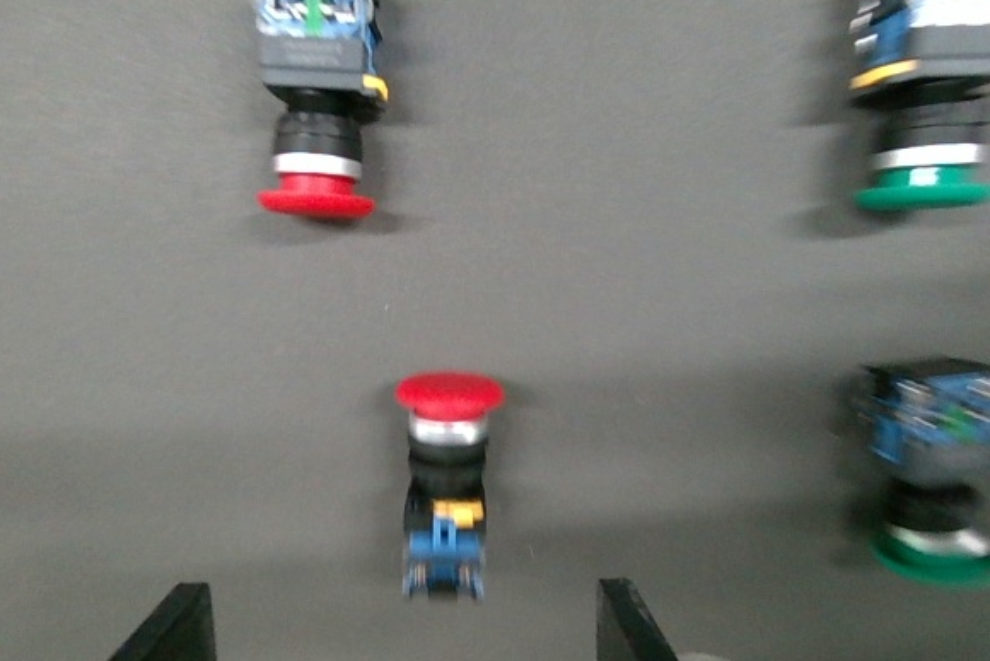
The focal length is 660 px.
> side-to-side offset of the red-capped button seen at (437, 397) from fingertips
In centimeters, please.
Roughly 0.6 cm right for the red-capped button seen at (437, 397).
> what's the forward distance to the red-capped button seen at (437, 397) from the fingertips along the gripper's pointing direction
In centimeters, please.
Around 6.6 cm to go.
> What vertical jog, in the end effector's frame, puts the fingertips in line with the red-capped button seen at (437, 397)? In centimeters, please.
Shift 4.9 cm up to line up.
